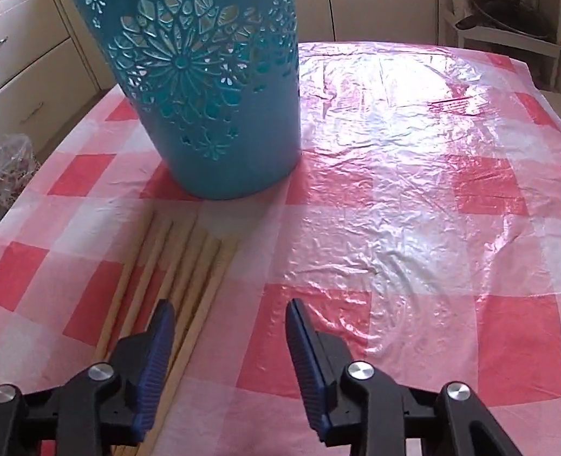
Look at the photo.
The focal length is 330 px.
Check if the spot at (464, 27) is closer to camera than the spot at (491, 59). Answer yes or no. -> No
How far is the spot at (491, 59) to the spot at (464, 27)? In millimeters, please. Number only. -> 469
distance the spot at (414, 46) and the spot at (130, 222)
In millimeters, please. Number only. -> 371
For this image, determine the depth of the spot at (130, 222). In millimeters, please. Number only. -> 213
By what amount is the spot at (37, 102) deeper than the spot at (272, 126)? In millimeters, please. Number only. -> 822
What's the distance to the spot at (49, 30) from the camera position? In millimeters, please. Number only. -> 968
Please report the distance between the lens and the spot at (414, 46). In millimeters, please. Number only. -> 340
